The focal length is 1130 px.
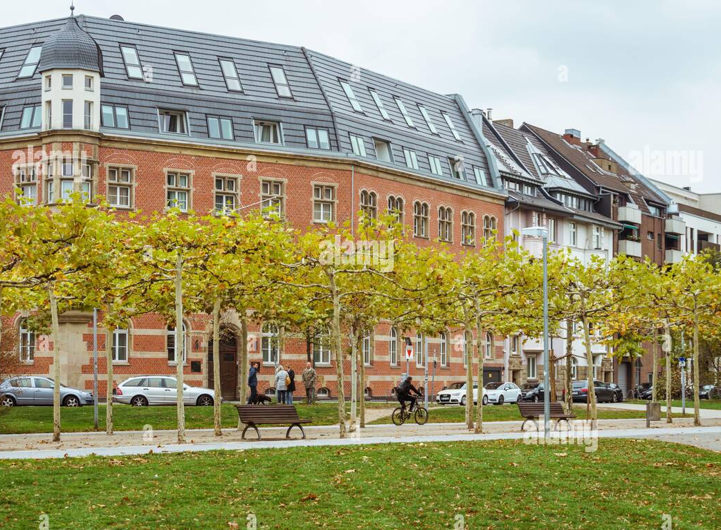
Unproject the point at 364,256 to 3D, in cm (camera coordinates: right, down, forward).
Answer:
(10, -25, 3103)

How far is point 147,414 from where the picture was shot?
38.3 meters

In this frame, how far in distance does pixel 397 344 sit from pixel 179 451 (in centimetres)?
3977

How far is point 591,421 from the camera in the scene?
120 ft

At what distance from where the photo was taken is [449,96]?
246 ft

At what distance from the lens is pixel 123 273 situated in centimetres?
2873

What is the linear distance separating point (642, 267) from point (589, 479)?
67.7 feet

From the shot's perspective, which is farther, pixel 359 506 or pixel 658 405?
pixel 658 405

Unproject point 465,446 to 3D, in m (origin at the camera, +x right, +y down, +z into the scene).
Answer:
(2.32, 4.02, 25.02)

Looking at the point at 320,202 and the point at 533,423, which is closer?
the point at 533,423

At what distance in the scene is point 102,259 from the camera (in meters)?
25.4

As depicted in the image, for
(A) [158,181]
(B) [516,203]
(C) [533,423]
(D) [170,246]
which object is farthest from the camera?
(B) [516,203]

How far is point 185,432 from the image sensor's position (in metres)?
32.6

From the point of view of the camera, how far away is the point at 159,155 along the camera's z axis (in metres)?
54.0

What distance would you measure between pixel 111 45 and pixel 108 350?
28534 millimetres

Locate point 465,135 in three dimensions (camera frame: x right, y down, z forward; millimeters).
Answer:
(6612, -8204, 71752)

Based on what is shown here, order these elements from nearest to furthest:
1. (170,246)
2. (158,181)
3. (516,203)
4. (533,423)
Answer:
(170,246) < (533,423) < (158,181) < (516,203)

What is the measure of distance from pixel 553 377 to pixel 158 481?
1568 inches

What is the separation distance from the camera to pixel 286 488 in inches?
683

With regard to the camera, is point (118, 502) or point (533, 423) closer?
point (118, 502)

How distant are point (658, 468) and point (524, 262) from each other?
19.3m

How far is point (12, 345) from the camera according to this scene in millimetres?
37914

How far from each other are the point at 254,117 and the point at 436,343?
685 inches
